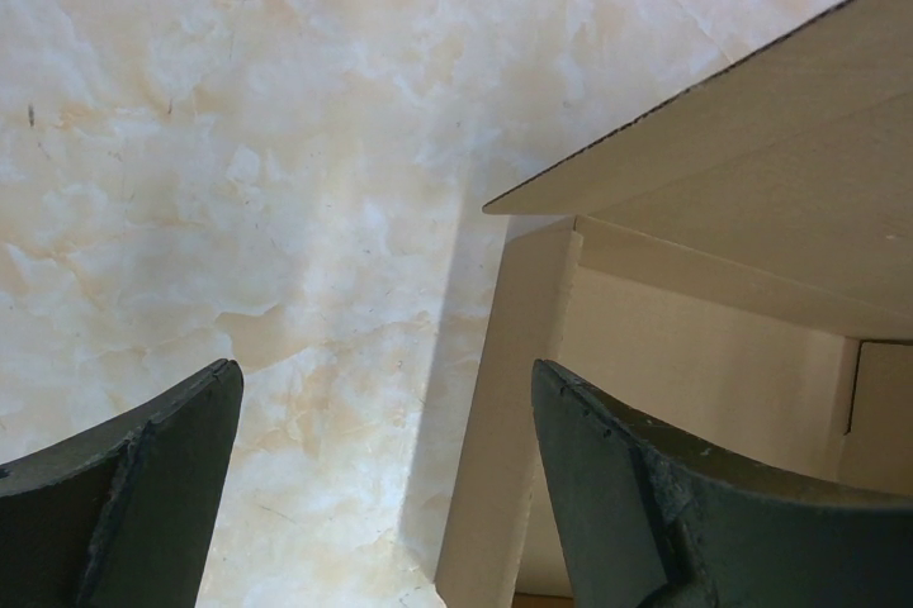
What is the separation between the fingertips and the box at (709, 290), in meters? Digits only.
0.229
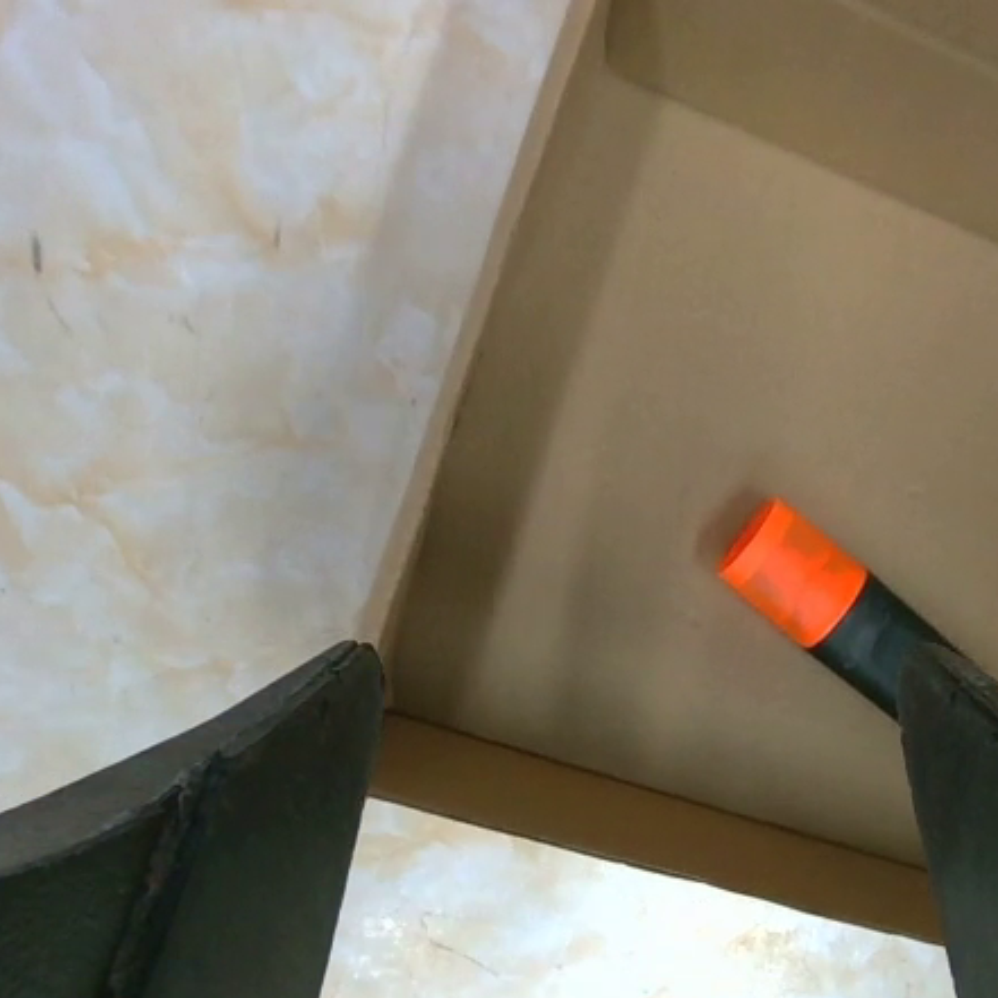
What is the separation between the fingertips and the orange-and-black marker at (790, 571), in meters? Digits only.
0.112
